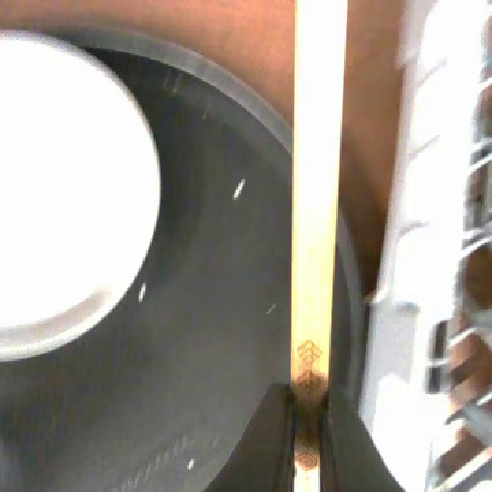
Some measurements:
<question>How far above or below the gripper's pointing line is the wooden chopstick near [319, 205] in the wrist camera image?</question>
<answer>Up: 4.5 cm</answer>
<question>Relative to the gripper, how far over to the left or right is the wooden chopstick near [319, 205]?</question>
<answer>Right: 0.3 cm</answer>
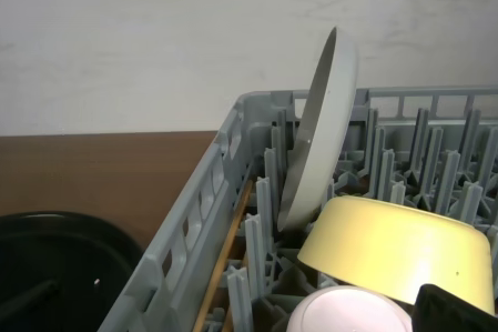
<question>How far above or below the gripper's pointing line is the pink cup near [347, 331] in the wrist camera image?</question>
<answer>Down: 5.6 cm</answer>
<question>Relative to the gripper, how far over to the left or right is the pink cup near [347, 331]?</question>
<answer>Right: 4.7 cm</answer>
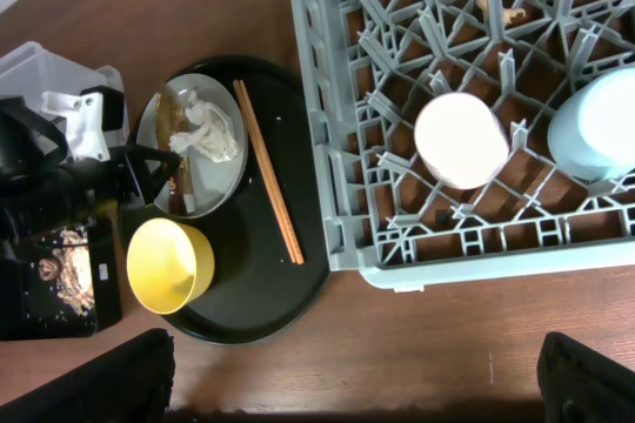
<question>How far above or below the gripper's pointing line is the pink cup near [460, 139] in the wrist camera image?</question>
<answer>Up: 0.3 cm</answer>
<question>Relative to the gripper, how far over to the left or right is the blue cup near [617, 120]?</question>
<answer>Right: 16.6 cm</answer>
